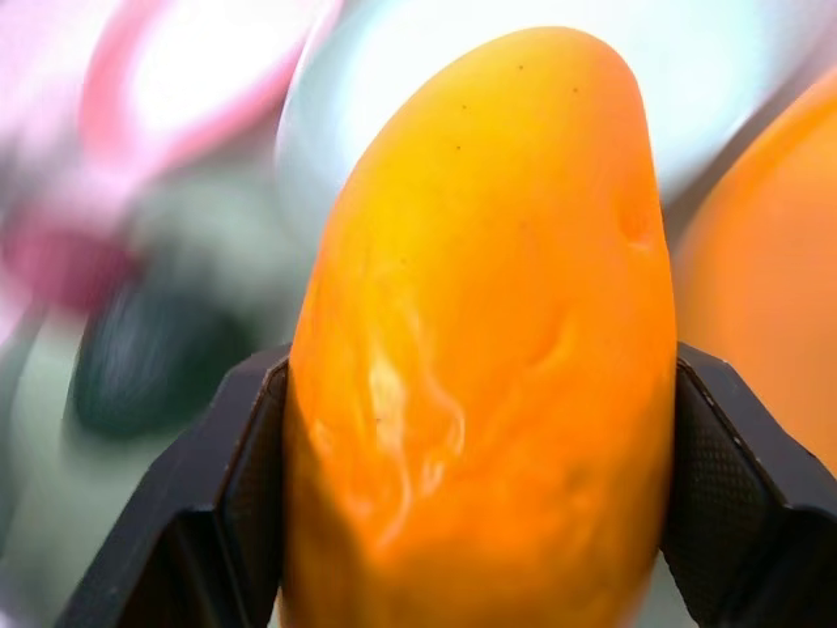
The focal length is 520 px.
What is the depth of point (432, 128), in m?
0.074
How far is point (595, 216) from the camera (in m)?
0.069
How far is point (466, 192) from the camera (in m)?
0.067
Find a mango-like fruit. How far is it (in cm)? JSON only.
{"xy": [480, 408], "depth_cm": 6.0}
